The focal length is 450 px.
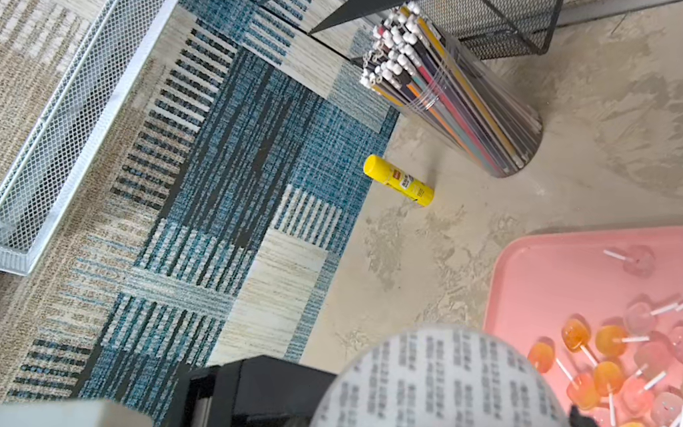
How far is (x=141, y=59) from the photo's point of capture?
553 millimetres

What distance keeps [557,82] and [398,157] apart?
278 mm

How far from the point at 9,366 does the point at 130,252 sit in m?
0.17

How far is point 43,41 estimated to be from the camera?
0.60 m

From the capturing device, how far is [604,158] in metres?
0.37

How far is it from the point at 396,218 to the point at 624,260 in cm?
34.1

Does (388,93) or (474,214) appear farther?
(474,214)

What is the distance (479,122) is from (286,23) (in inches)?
15.87

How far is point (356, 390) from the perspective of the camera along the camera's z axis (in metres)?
0.09

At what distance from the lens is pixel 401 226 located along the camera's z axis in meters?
0.61

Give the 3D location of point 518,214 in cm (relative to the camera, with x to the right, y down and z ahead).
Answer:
(18.5, 0.1, 44.0)

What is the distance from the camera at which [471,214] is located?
1.648ft

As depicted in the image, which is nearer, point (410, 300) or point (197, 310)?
point (410, 300)

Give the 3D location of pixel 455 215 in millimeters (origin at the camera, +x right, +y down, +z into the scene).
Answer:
(139, 2, 524)

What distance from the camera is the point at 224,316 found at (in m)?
0.74

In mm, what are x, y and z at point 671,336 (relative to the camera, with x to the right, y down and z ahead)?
(228, 80, 274)

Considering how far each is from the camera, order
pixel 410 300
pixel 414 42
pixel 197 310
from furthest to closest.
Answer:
pixel 197 310
pixel 410 300
pixel 414 42

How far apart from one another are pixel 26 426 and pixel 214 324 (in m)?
0.66

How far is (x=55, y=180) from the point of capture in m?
0.57

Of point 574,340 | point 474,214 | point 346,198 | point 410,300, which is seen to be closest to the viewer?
point 574,340

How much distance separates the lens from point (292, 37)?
71.5 centimetres

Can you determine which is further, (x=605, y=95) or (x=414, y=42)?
(x=605, y=95)

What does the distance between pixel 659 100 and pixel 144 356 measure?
2.310 feet
